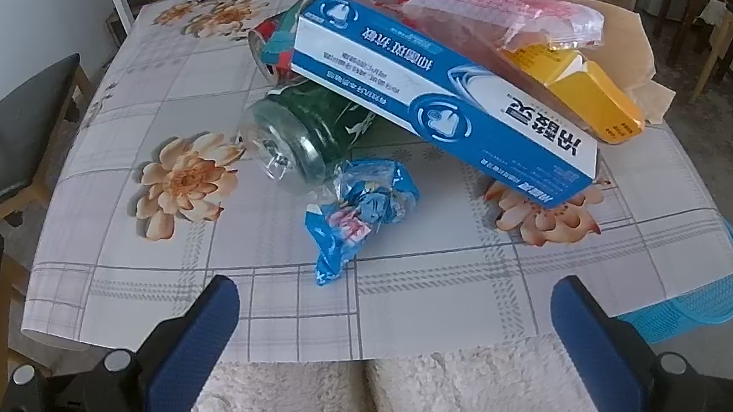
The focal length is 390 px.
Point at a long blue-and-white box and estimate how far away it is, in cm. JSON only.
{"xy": [353, 49], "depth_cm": 20.5}
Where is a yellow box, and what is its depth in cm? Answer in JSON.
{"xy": [577, 80], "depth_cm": 19.6}
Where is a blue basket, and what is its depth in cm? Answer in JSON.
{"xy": [712, 303], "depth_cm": 46.3}
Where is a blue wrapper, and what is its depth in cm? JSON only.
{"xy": [374, 190], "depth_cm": 22.8}
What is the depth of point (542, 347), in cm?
20.5
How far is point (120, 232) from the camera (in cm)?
24.6
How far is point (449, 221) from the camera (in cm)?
24.9
